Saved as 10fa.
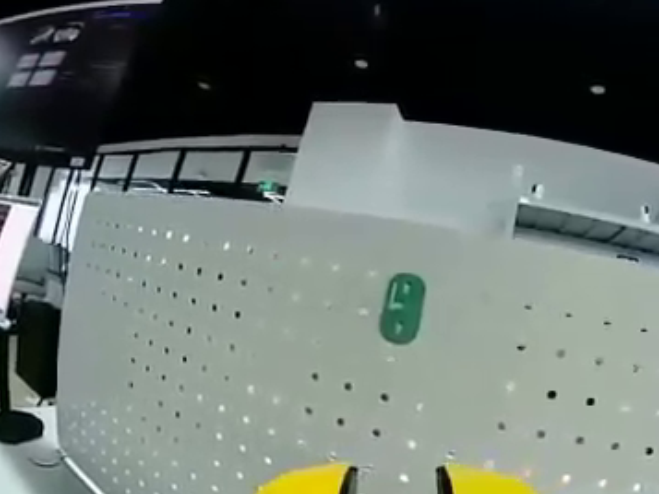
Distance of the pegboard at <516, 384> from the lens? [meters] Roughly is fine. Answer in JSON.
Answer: {"value_m": 0.2}
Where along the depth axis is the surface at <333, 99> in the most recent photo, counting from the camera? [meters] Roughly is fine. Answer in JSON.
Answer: {"value_m": 3.1}
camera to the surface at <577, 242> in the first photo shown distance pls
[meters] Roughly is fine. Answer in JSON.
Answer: {"value_m": 2.2}
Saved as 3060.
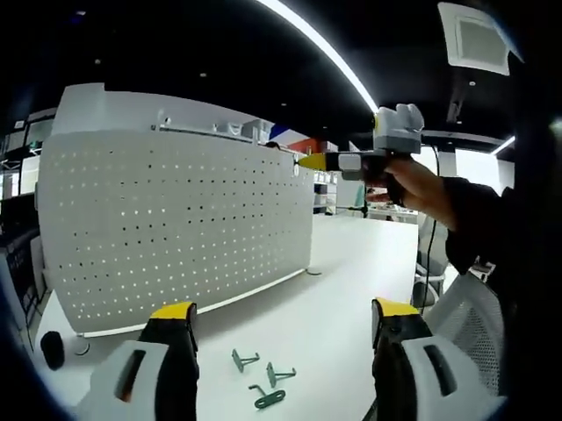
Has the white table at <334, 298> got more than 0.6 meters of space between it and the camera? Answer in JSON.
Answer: {"value": false}
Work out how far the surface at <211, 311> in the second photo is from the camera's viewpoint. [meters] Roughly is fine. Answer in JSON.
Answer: {"value_m": 0.4}
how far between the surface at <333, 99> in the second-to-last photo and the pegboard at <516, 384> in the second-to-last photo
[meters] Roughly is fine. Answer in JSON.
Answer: {"value_m": 3.2}
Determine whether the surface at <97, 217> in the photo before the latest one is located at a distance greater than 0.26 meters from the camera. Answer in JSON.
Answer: {"value": true}
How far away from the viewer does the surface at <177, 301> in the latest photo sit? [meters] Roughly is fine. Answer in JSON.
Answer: {"value_m": 0.3}
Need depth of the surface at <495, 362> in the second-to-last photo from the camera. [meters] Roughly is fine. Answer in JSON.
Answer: {"value_m": 0.2}
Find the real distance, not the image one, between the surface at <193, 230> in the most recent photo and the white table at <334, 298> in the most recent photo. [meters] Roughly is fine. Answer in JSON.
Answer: {"value_m": 0.4}
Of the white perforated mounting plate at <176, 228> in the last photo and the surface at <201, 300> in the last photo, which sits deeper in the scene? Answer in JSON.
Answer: {"value": "surface at <201, 300> in the last photo"}
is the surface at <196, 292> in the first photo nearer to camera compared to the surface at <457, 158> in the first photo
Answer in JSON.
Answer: {"value": true}
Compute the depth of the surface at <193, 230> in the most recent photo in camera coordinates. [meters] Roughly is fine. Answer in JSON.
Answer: {"value_m": 0.3}
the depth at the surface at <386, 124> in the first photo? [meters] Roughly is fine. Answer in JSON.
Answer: {"value_m": 3.0}
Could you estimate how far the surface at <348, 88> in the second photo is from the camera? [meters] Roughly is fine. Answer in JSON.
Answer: {"value_m": 2.6}
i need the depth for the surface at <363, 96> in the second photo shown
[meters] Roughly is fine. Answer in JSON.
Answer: {"value_m": 2.3}
